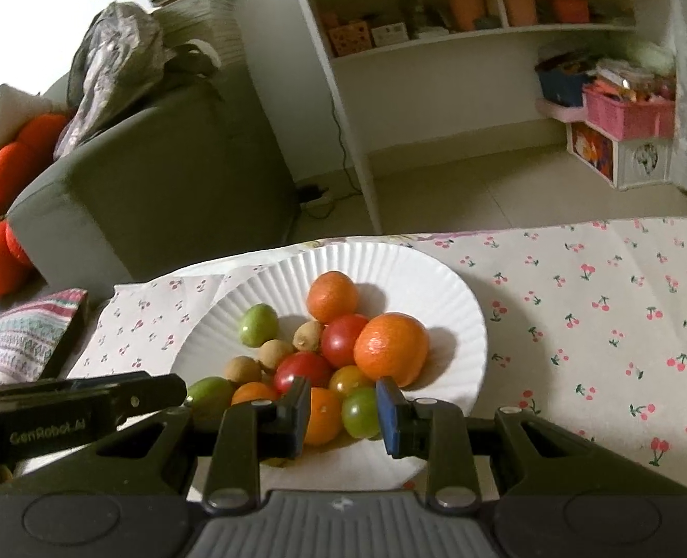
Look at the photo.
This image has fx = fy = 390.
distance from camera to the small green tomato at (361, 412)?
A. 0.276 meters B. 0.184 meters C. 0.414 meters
B
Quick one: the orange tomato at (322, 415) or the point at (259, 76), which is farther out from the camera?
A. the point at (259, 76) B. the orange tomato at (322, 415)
A
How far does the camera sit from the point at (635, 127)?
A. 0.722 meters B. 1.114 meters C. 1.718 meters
A
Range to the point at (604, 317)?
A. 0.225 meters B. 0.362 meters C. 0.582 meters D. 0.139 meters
A
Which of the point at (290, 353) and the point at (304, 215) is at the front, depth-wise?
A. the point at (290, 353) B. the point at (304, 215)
A
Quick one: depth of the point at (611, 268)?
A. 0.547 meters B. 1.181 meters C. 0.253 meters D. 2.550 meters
C
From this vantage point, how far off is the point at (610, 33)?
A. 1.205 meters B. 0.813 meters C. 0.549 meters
B
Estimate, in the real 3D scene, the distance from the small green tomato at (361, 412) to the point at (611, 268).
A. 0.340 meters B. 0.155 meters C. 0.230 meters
C
